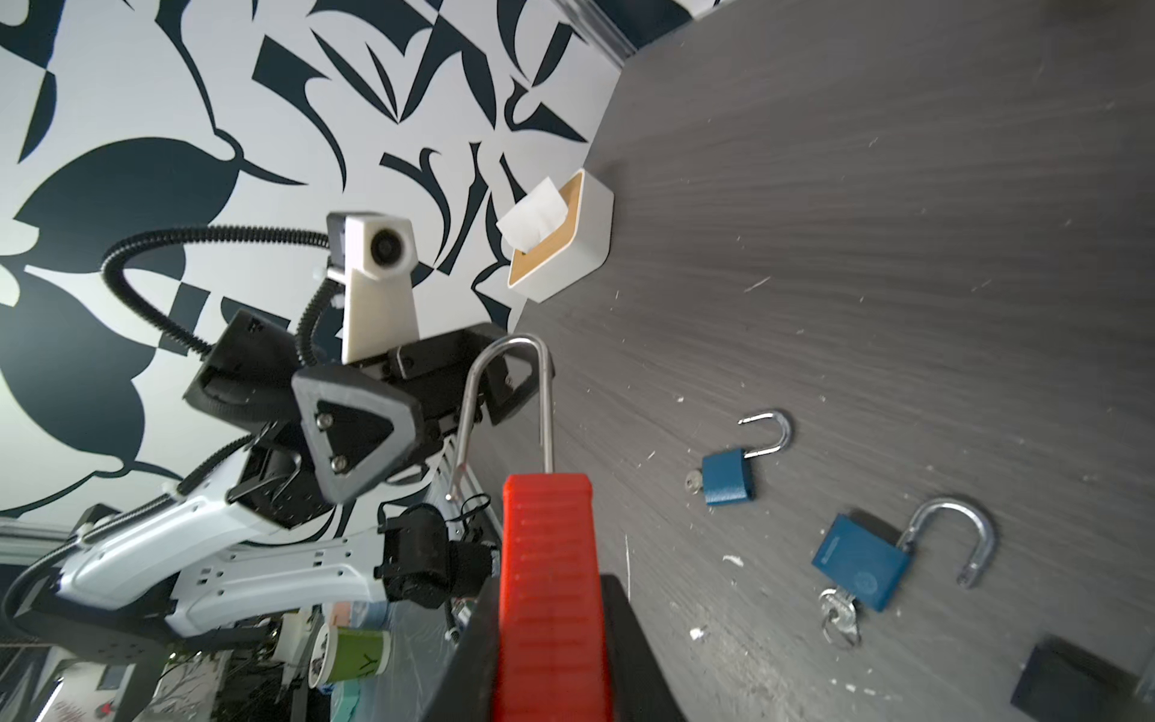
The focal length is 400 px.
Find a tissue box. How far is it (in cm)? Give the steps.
Location: (587, 249)
Opposite edges: (530, 299), (608, 189)
Size in pixels = √((608 - 530)² + (299 - 189)²) = 135 px
Physical size ≈ 19.4 cm
Depth = focal length × physical size / size in pixels = 400 × 19.4 / 135 = 57.5 cm
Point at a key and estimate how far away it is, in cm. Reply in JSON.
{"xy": [841, 615], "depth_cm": 23.7}
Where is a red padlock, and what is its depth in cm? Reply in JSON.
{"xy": [543, 563], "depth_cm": 8.0}
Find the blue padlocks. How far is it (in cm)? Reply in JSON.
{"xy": [861, 566], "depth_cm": 22.9}
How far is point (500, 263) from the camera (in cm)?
76.2
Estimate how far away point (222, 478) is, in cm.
33.9
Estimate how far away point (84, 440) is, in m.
0.558
